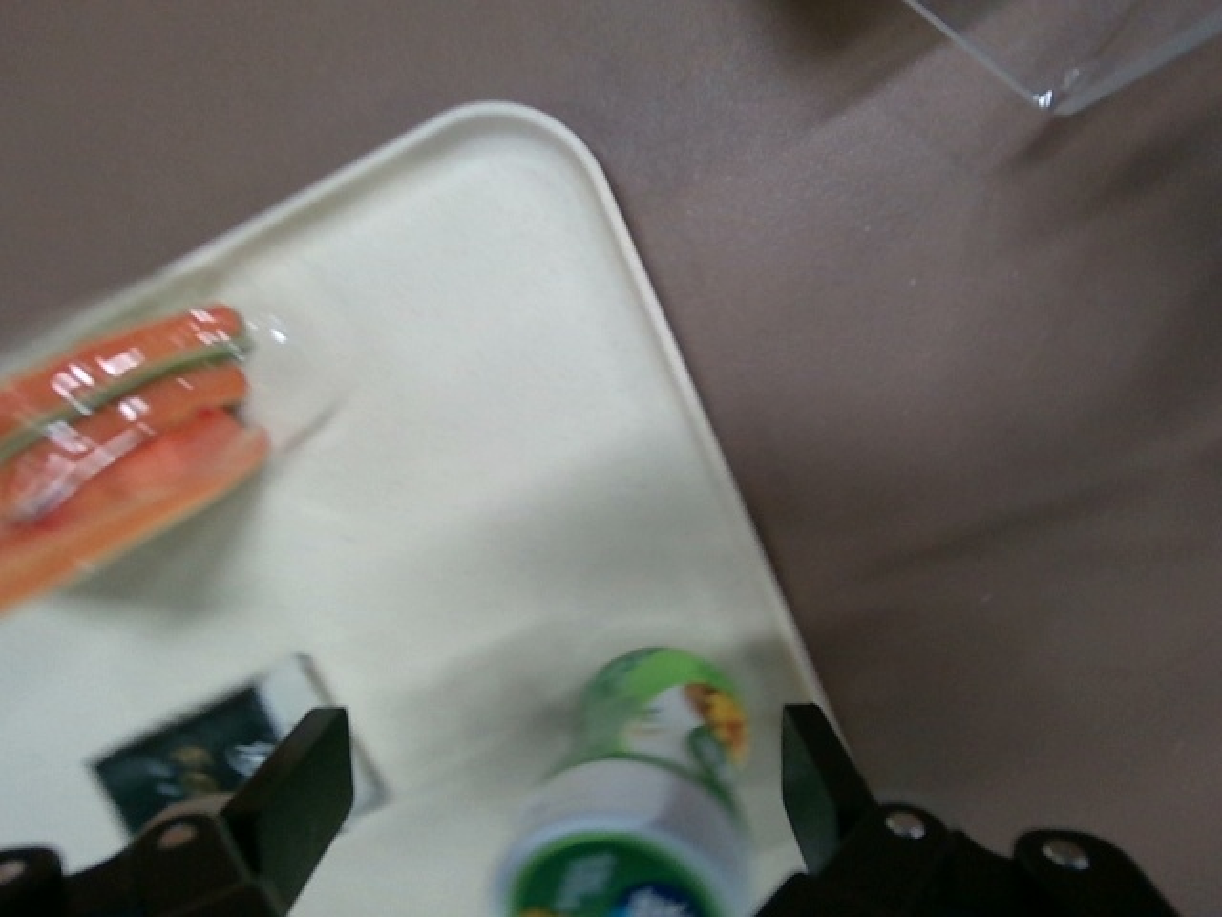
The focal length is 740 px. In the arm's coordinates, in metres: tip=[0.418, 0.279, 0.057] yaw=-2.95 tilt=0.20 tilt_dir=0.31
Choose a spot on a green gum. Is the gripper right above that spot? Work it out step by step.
Green gum: pixel (642, 801)
Where the gripper would land: (632, 602)
Error right in the picture ≈ 0.016 m
Error up in the picture ≈ -0.015 m
Picture right, in the arm's axes = (cos(yaw), sin(yaw)) = (cos(-2.95), sin(-2.95)) = (-0.982, -0.190)
Picture up, in the arm's axes = (-sin(yaw), cos(yaw)) = (0.190, -0.982)
Move = error right * picture right + error up * picture up = 0.016 * (-0.982, -0.190) + (-0.015) * (0.190, -0.982) = (-0.019, 0.012) m
New position = tip + move = (0.418, 0.279) + (-0.019, 0.012) = (0.399, 0.291) m
Distance to move = sqrt((-0.019)^2 + 0.012^2) = 0.022 m
Lined up (within 0.02 m)? 0.022 >= 0.02, so no
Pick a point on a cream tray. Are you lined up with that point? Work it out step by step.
Cream tray: pixel (478, 384)
Where the gripper would land: (632, 602)
Error right in the picture ≈ -0.044 m
Error up in the picture ≈ 0.066 m
Picture right, in the arm's axes = (cos(yaw), sin(yaw)) = (cos(-2.95), sin(-2.95)) = (-0.982, -0.190)
Picture up, in the arm's axes = (-sin(yaw), cos(yaw)) = (0.190, -0.982)
Move = error right * picture right + error up * picture up = -0.044 * (-0.982, -0.190) + 0.066 * (0.190, -0.982) = (0.056, -0.056) m
New position = tip + move = (0.418, 0.279) + (0.056, -0.056) = (0.474, 0.223) m
Distance to move = sqrt(0.056^2 + (-0.056)^2) = 0.079 m
Lined up (within 0.02 m)? 0.079 >= 0.02, so no
